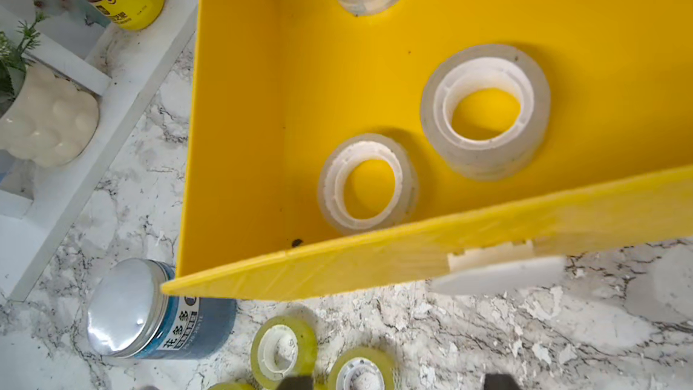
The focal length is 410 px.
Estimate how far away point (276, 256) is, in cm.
10.3
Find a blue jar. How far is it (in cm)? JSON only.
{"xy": [149, 326], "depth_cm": 27.2}
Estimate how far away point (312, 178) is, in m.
0.180
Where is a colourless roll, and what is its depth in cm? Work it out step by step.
Location: (488, 65)
Endpoints: (436, 150), (542, 70)
Apparent span = √((542 - 436)² + (150 - 70)²) = 133 px
Real span ≈ 4.6 cm
Distance from the camera = focal length · real span / apparent span = 410 · 4.6 / 133 = 14.2 cm
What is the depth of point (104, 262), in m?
0.419
